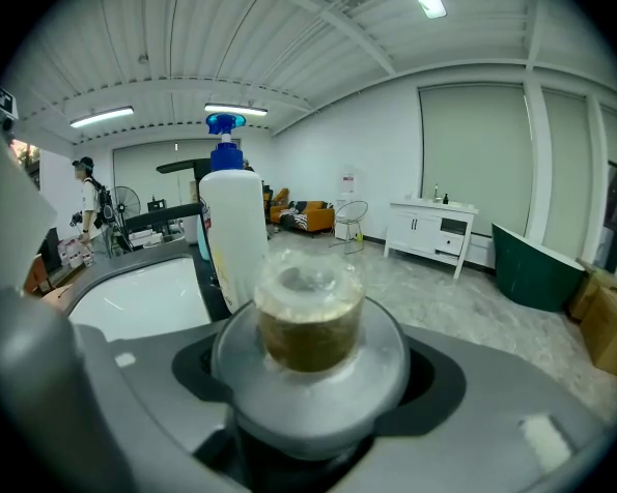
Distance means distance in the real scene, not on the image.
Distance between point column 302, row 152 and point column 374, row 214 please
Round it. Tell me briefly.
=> About 2.5 metres, straight-line.
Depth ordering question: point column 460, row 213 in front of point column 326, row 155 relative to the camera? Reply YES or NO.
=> YES
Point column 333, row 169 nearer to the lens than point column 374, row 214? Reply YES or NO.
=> NO
